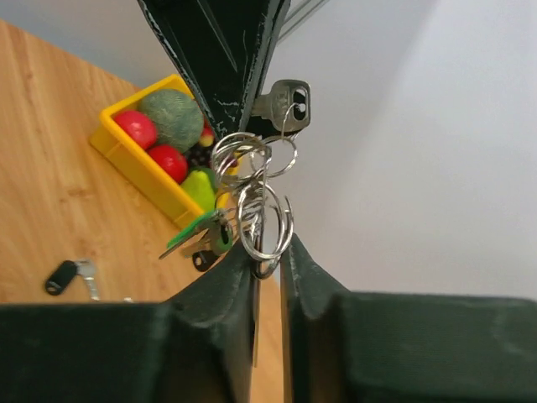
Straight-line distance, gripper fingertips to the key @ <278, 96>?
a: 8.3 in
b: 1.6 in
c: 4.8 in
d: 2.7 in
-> d
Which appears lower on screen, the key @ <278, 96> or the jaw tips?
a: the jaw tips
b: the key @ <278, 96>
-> a
